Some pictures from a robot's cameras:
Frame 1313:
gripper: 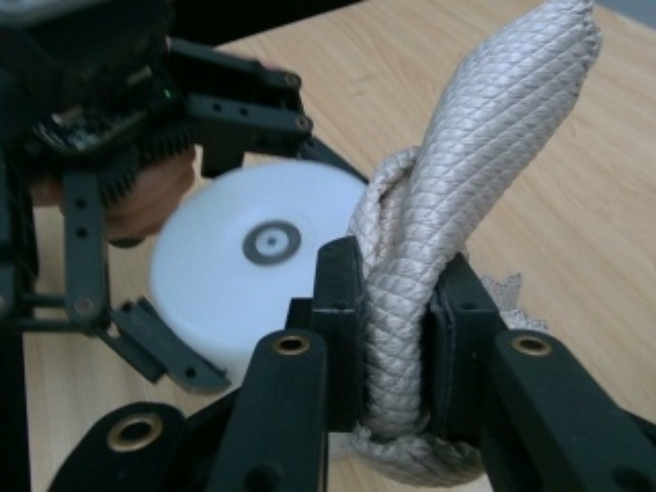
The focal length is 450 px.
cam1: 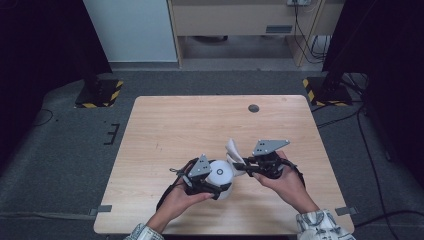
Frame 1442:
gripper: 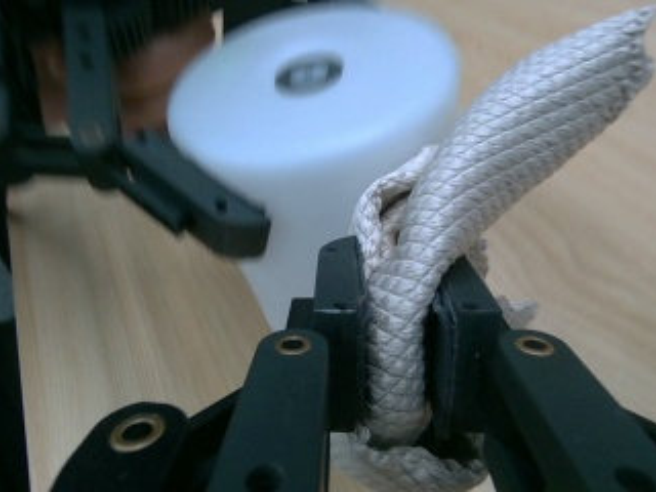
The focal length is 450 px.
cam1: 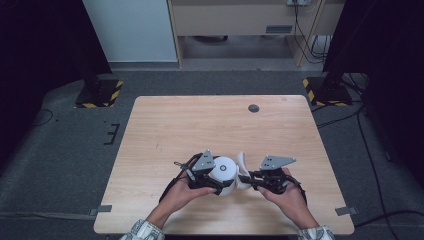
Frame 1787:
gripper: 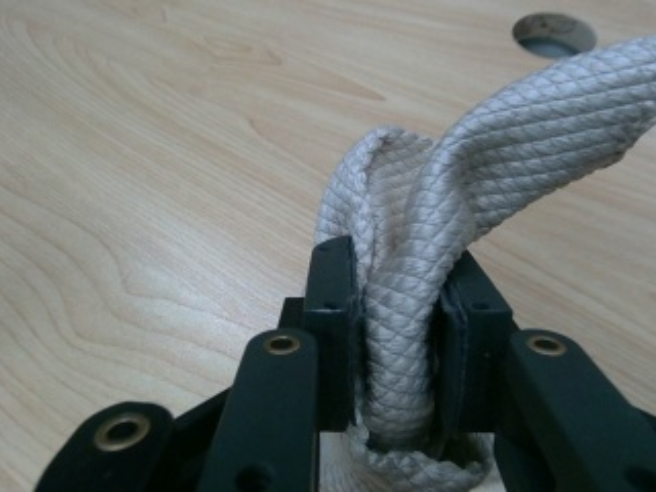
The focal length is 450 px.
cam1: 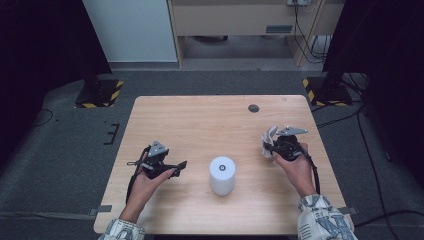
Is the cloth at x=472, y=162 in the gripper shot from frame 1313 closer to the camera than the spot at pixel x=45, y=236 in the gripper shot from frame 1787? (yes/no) Yes.
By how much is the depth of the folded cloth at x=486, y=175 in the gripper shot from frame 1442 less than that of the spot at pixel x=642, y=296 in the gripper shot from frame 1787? 94 mm.
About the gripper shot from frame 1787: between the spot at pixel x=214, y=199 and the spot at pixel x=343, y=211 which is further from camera The spot at pixel x=214, y=199.
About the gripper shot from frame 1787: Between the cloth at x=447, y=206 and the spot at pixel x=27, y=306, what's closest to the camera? The cloth at x=447, y=206.
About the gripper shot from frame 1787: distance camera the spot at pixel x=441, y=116 236 mm.
